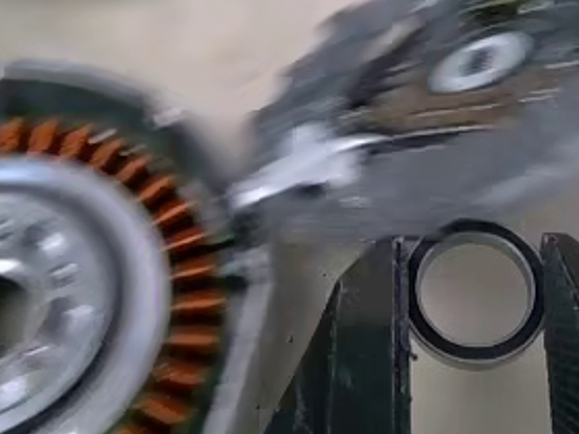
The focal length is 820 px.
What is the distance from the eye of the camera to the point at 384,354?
0.252 feet

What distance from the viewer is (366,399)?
7.2 cm

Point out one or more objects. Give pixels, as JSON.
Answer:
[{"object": "small metal ring", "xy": [476, 295]}]

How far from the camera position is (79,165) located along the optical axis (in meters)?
0.14

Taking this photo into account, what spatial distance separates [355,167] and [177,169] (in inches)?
1.32

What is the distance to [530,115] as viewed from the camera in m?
0.12

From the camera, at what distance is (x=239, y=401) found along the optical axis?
122 mm

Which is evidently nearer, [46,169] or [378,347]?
[378,347]

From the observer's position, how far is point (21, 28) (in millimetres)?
189

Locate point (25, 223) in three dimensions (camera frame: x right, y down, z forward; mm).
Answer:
(-42, 1, 139)

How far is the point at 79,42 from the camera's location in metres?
0.19

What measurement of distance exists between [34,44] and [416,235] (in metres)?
0.11

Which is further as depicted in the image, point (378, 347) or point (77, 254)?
point (77, 254)

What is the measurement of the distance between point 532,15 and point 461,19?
0.48 inches

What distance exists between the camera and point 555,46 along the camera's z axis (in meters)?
0.12

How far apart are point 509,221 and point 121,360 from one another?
74 millimetres

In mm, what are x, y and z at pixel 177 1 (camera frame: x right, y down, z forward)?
(-26, -51, 192)

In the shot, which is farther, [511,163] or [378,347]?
[511,163]
